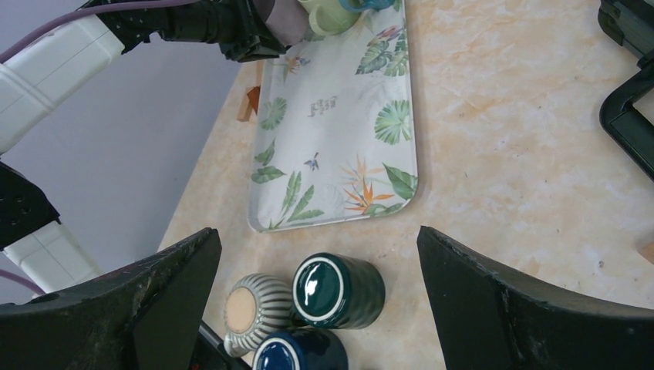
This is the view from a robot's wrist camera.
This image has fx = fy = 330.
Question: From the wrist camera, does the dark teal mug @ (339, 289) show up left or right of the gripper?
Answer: right

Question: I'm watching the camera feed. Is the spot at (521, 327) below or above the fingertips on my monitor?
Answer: below

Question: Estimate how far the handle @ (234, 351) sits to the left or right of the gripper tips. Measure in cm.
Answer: left: 12.2 centimetres

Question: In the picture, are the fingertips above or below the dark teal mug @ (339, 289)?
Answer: above

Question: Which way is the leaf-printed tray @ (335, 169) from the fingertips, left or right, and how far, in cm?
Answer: right: 1.7 centimetres

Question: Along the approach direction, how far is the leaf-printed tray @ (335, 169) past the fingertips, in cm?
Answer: around 27.3 centimetres

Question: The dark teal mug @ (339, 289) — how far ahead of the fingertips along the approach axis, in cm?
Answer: around 6.6 centimetres

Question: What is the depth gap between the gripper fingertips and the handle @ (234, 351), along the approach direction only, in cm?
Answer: around 4.1 centimetres

